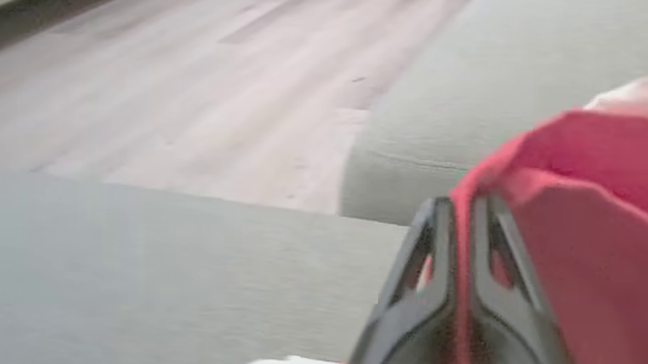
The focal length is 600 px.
**Question:** Can you tell if pixel (55,154) is closer to the camera than pixel (280,3)? Yes or no?
**Answer:** yes

**Question:** Can you tell if pixel (86,117) is closer to the camera than pixel (56,189)? Yes or no?
**Answer:** no

**Question:** Can you tell if pixel (40,94) is closer to the camera than pixel (512,56)? Yes or no?
**Answer:** no

**Question:** What is the distance between the camera and pixel (127,174)? In m, please. Roughly is fine.
**Answer:** 1.4m or so.

